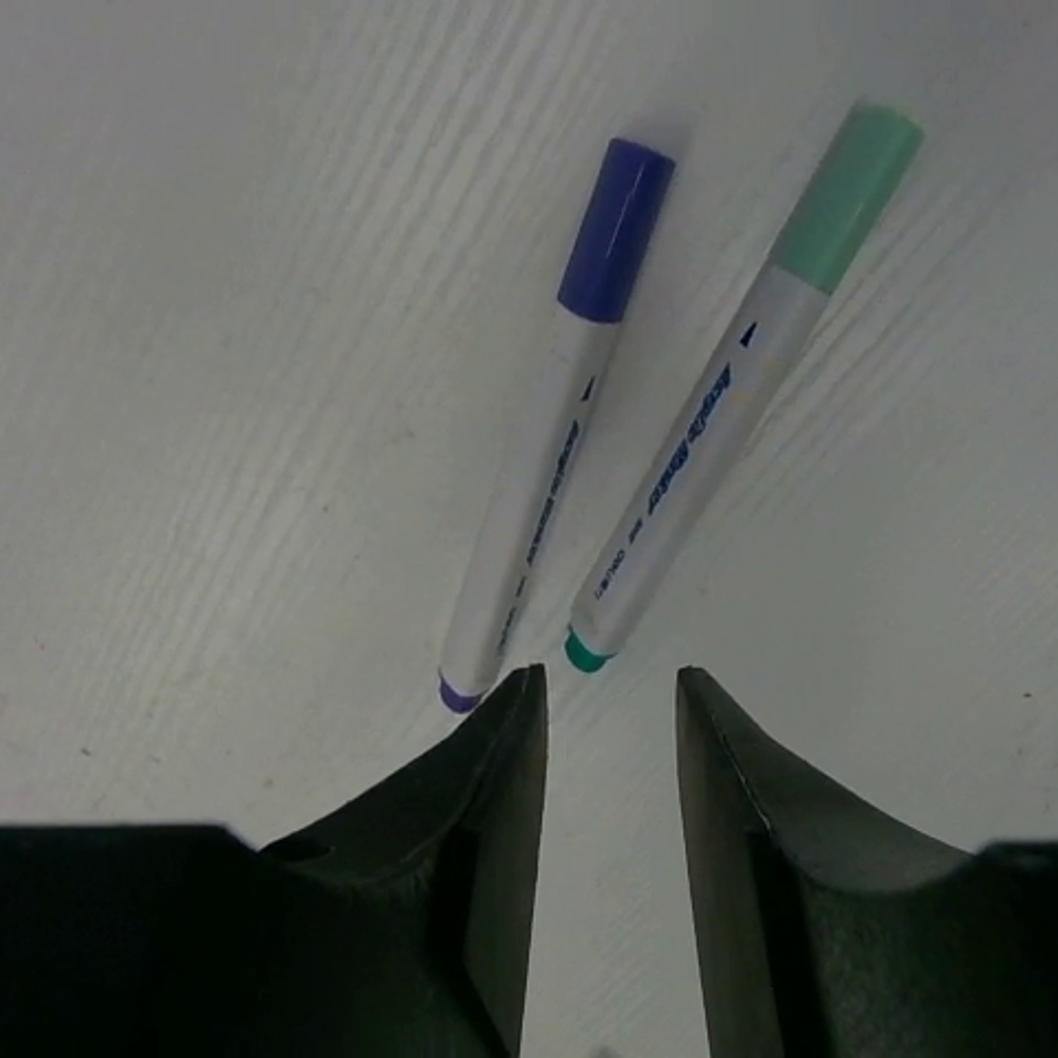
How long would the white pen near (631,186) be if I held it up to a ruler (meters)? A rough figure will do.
0.12 meters
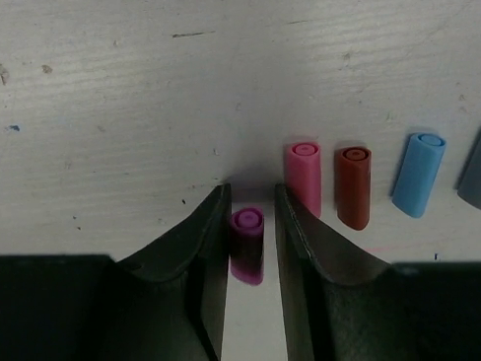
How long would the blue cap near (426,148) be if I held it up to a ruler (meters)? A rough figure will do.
0.03 meters
